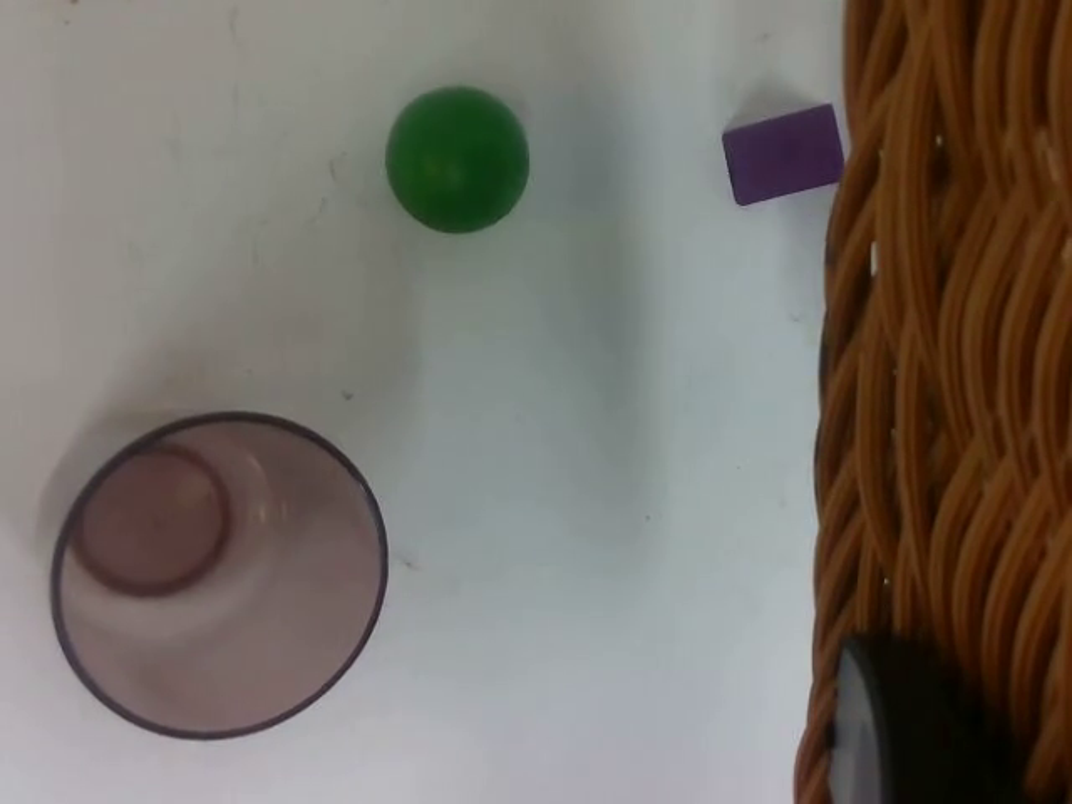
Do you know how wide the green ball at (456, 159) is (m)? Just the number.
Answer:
0.044
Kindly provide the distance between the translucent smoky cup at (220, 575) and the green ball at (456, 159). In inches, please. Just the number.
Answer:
5.7
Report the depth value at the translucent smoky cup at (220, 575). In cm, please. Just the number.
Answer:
31.2
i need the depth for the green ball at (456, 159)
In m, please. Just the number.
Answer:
0.312
